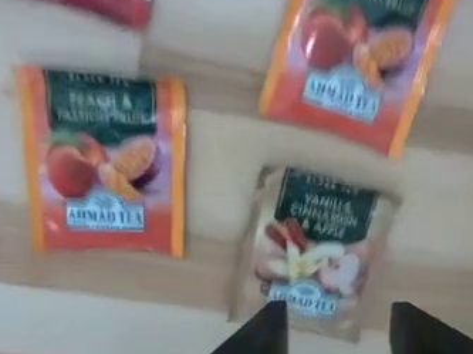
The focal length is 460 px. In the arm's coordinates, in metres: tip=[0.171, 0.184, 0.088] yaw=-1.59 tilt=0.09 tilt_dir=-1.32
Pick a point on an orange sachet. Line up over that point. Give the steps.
Orange sachet: at (361, 26)
Spot straight below the gripper: (301, 203)
Gap right in the picture ≈ 0.025 m
Gap up in the picture ≈ 0.073 m
Picture right, in the arm's axes = (cos(yaw), sin(yaw)) = (cos(-1.59), sin(-1.59)) = (-0.019, -1.000)
Picture up, in the arm's axes = (-sin(yaw), cos(yaw)) = (1.000, -0.019)
Move = gap right × picture right + gap up × picture up = 0.025 × (-0.019, -1.000) + 0.073 × (1.000, -0.019) = (0.073, -0.026) m
Goal = tip + move = (0.171, 0.184) + (0.073, -0.026) = (0.244, 0.158) m
Length of the move = √(0.073² + (-0.026)²) = 0.077 m
Lined up to begin with (within 0.02 m)? 0.077 ≥ 0.02, so no
